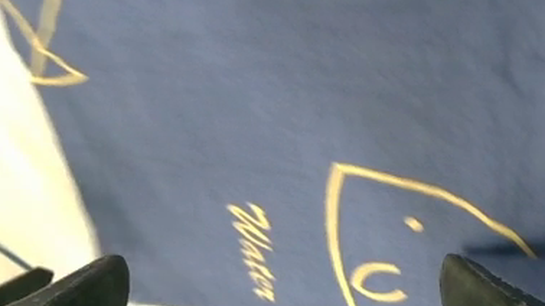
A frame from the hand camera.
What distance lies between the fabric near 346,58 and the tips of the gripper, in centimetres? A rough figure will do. approx 12 centimetres
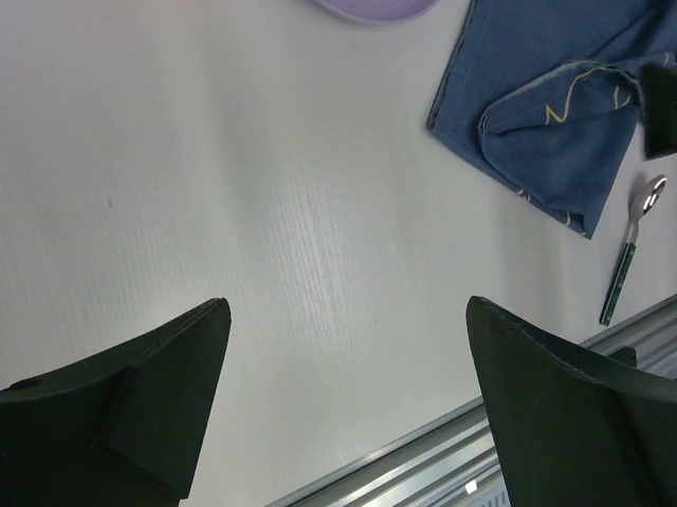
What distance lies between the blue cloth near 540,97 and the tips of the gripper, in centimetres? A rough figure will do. approx 40 centimetres
